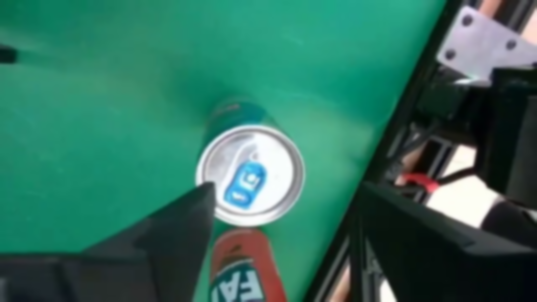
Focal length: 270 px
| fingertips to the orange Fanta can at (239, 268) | 15.2 cm |
